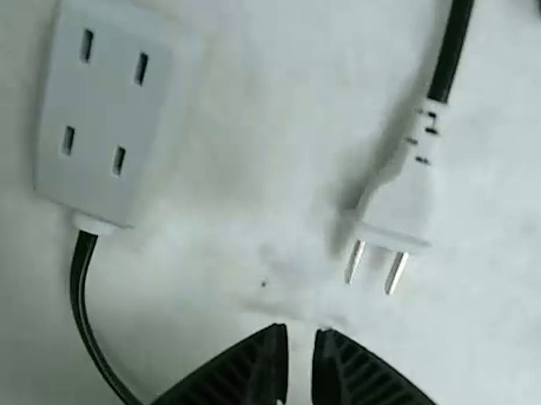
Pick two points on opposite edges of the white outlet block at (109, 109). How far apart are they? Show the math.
Physical size ≈ 3.0 cm
Opposite edges: (38, 92), (163, 122)
Size in the image = √((163 − 38)² + (122 − 92)²) = 129 px
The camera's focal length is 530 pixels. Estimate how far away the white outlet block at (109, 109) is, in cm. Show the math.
Distance from the camera = focal length × physical size / size in the image = 530 × 3.0 / 129 = 12.3 cm
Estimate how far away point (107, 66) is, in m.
0.127
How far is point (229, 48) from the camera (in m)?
0.135
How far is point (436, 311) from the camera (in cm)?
16.9
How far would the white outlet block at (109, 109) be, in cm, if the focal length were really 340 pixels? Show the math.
Distance from the camera = focal length × physical size / size in the image = 340 × 3.0 / 129 = 7.9 cm
